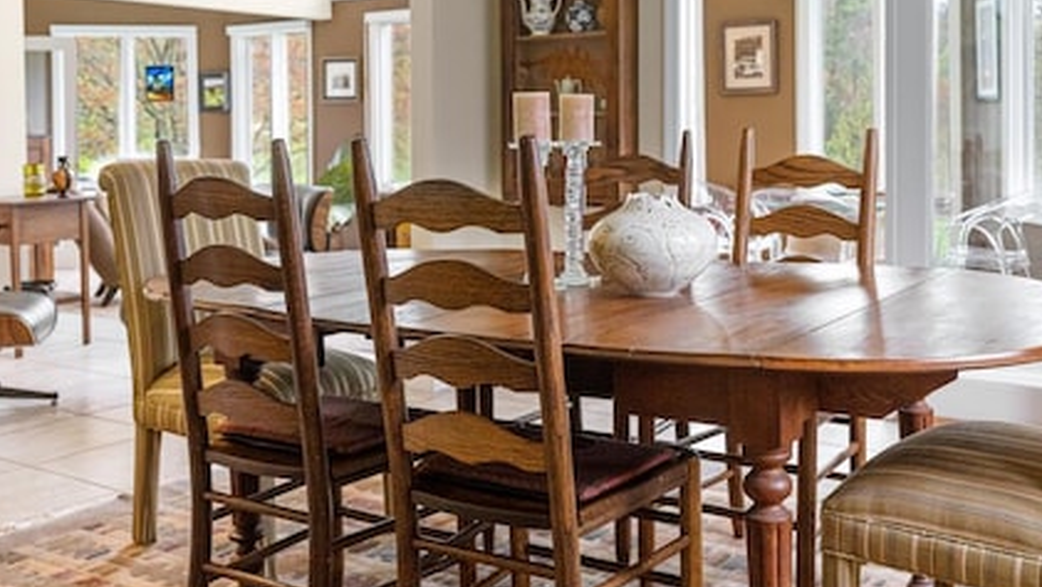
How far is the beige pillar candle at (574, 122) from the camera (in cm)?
254.0
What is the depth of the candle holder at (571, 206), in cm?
260.7
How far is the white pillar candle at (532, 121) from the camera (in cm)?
246.5
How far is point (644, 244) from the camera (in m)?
2.34
